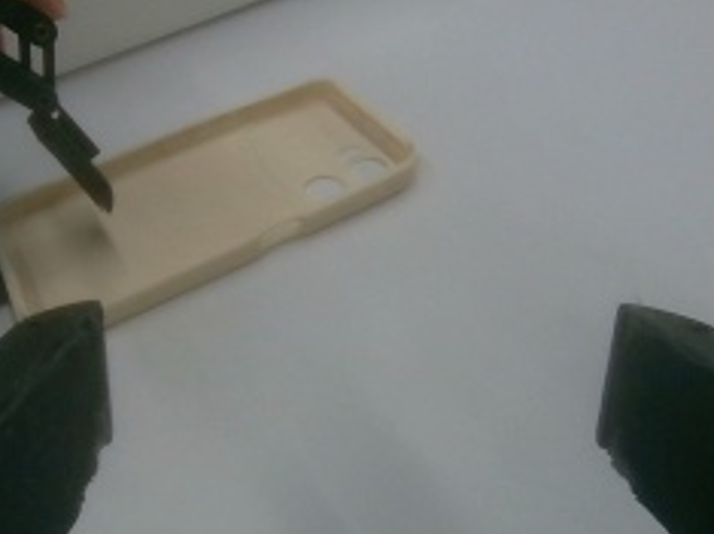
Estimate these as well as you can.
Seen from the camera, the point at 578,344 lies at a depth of 0.224 metres.
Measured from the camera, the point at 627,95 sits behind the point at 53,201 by 0.044 metres.
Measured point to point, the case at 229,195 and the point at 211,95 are 0.077 metres apart.
